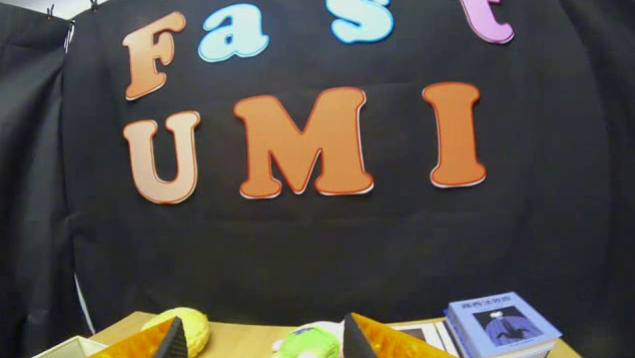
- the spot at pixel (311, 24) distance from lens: 86 cm.
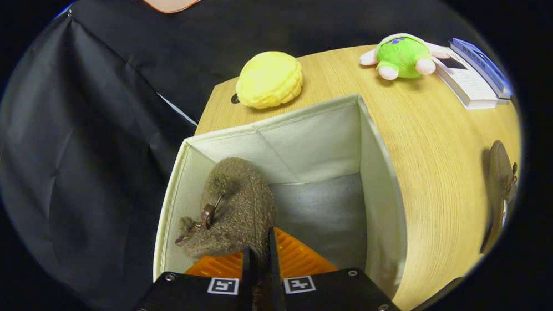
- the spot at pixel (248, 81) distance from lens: 34 cm.
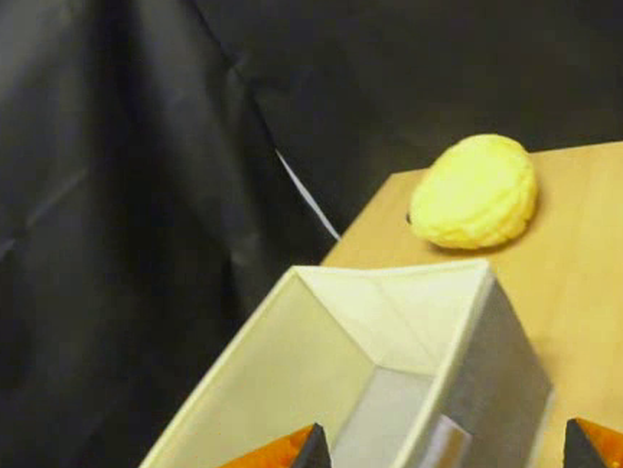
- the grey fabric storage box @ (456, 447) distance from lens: 21 cm.
